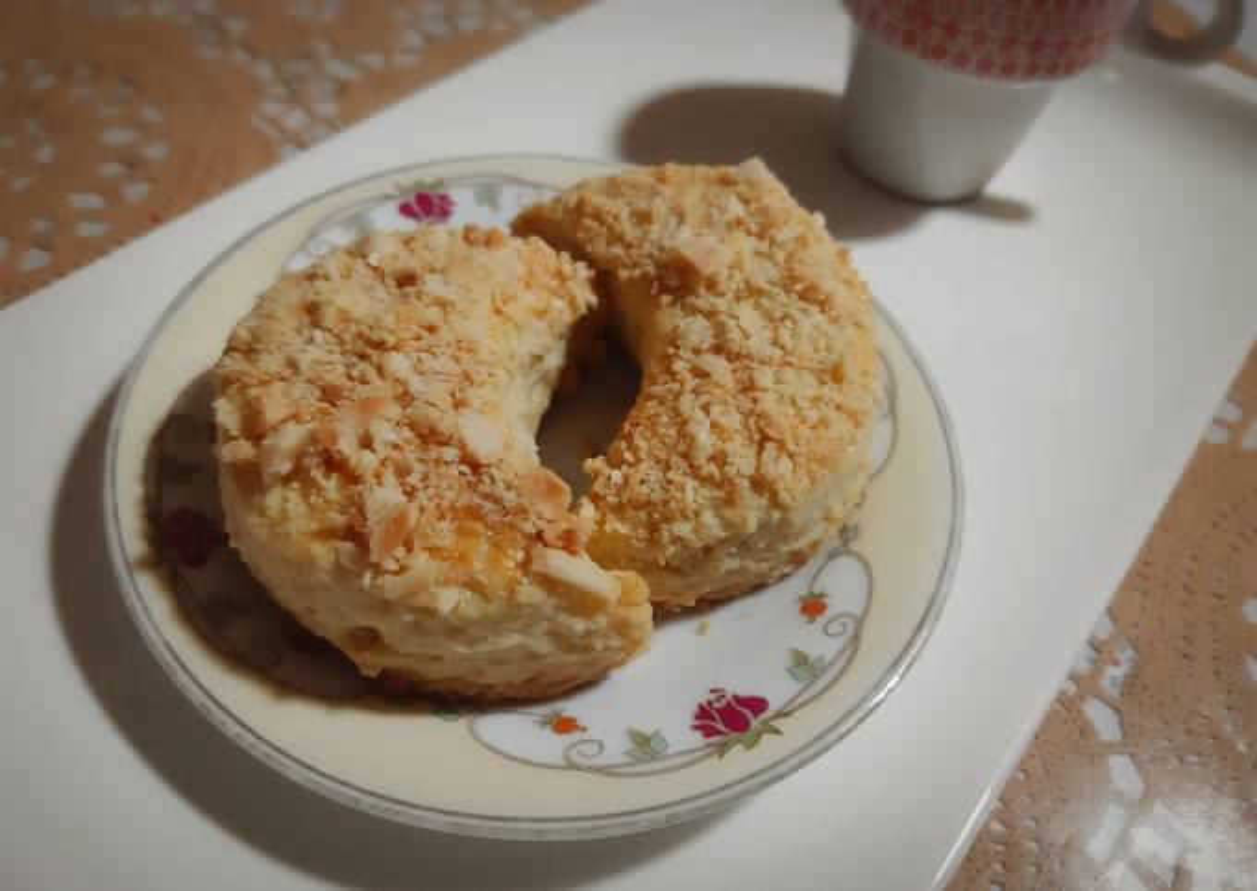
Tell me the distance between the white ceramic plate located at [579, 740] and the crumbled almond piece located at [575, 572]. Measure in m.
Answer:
0.03 m
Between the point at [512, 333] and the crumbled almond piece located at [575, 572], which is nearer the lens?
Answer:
the crumbled almond piece located at [575, 572]
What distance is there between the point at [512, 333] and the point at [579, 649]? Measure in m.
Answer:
0.06 m
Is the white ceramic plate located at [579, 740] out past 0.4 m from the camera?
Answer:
no
